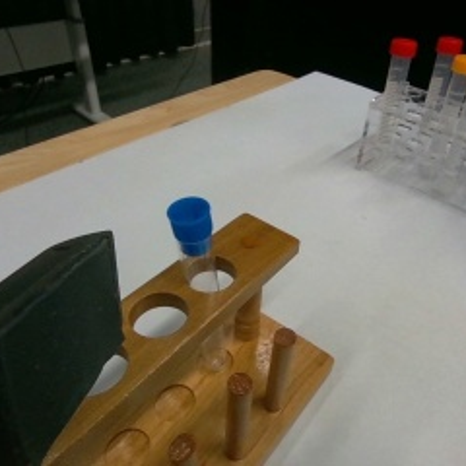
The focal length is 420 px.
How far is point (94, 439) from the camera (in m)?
0.13
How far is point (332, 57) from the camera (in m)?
1.19
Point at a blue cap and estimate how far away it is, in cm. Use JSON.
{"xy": [189, 210], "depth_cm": 16.0}
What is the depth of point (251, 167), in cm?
41.9
